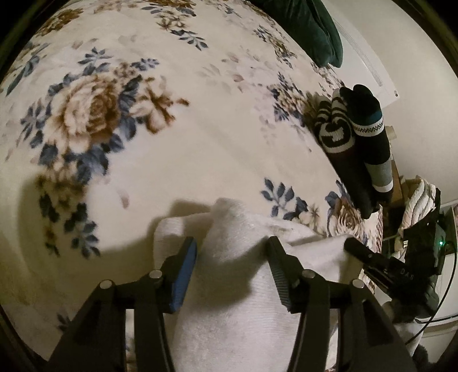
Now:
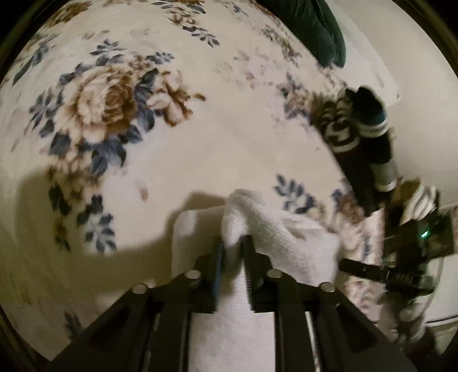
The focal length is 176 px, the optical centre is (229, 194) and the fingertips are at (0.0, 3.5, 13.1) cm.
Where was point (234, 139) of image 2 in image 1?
[218, 144]
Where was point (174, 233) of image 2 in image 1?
[155, 240]
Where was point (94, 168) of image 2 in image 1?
[78, 177]
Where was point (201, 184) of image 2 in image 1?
[182, 191]
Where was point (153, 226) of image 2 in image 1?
[134, 233]
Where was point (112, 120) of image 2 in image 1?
[95, 130]
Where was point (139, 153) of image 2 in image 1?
[121, 161]
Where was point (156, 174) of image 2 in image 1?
[137, 183]
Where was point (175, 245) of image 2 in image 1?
[156, 252]
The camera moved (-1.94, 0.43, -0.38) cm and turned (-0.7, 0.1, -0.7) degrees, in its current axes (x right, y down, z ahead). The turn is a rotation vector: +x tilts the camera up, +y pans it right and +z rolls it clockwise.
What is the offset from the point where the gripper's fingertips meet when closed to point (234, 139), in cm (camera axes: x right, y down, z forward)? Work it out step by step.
Same point in image 1: (218, 144)
Lens distortion: small
Without the rotation = (218, 144) rotated by (0.7, -0.1, 0.7) degrees = (218, 142)
Parallax in x = 218 - 234 = -16 px
Pixels from centre = 218 - 229 = -11 px
Depth = (focal length * move right - pixels from centre * move ahead) / parallax = (176 * (-1.94) - (-11) * (-0.38)) / (-16) = (-341.44 - 4.18) / (-16) = -345.62 / (-16) = 21.6 cm
Right of the camera: about 0.6 cm
Down from the camera: about -6.9 cm
From the fingertips = (right, down, depth) - fingertips = (0.6, -6.9, 21.6) - (0.0, 3.5, 13.1) = (0.6, -10.4, 8.5) cm
Between the fingers? no
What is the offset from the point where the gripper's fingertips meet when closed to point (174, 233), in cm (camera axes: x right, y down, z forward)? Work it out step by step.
Same point in image 1: (155, 240)
Lens distortion: too large to triangulate
Depth: about 14.6 cm
Right of the camera: about -4.8 cm
Down from the camera: about 3.4 cm
From the fingertips = (right, down, depth) - fingertips = (-4.8, 3.4, 14.6) - (0.0, 3.5, 13.1) = (-4.8, -0.1, 1.5) cm
Between the fingers? no
